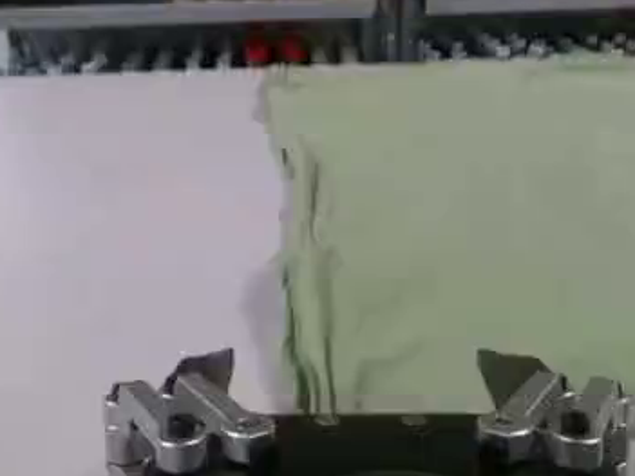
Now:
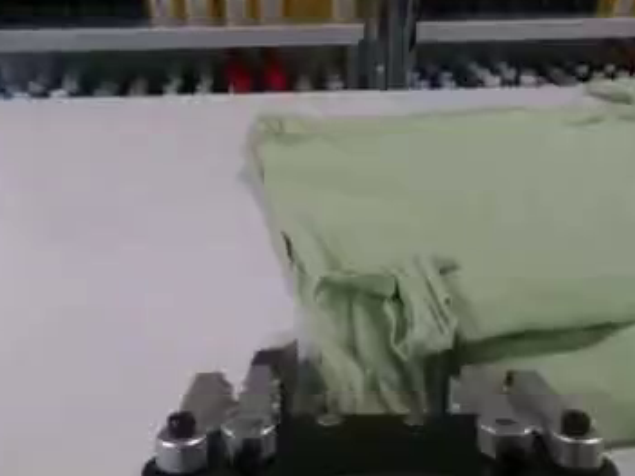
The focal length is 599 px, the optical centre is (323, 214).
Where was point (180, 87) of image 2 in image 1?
[201, 61]
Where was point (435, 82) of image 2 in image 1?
[446, 52]
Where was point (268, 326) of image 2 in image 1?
[258, 253]
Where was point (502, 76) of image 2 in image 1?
[511, 46]
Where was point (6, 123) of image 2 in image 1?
[48, 96]
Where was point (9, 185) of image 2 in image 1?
[55, 147]
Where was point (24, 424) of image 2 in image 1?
[77, 315]
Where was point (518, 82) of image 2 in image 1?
[527, 52]
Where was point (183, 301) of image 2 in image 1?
[194, 235]
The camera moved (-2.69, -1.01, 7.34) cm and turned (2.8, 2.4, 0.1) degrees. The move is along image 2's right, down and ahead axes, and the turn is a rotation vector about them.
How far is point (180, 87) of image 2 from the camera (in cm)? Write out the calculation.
In image 1: (201, 61)
Lens distortion: small
Without the rotation = (201, 61) rotated by (-2.8, -2.4, -0.1) degrees = (176, 91)
Disparity in x = 176 - 180 = -4 px, too small to triangulate
Depth ≈ 131.5 cm
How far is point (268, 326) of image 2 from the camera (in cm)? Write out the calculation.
In image 1: (258, 253)
Lens distortion: small
Without the rotation = (258, 253) rotated by (-2.8, -2.4, -0.1) degrees = (232, 283)
Disparity in y = 283 - 326 = -43 px
Pixels from centre = 283 - 214 = 69 px
Depth = (focal length * move down - pixels from centre * move ahead) / disparity = (599 * (-1.01) - 69 * 7.34) / (-43) = (-604.99 - 506.46) / (-43) = -1111.45 / (-43) = 25.8 cm
